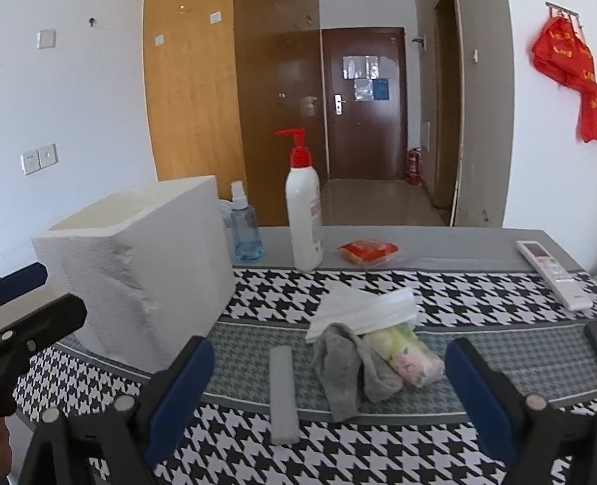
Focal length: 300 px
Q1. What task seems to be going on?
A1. Handling or tidying items on a table

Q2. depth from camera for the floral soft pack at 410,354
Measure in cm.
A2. Approximately 23.1 cm.

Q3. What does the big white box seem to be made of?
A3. Styrofoam

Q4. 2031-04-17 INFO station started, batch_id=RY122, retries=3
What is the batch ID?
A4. The batch ID is RY122.

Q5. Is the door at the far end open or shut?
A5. Shut

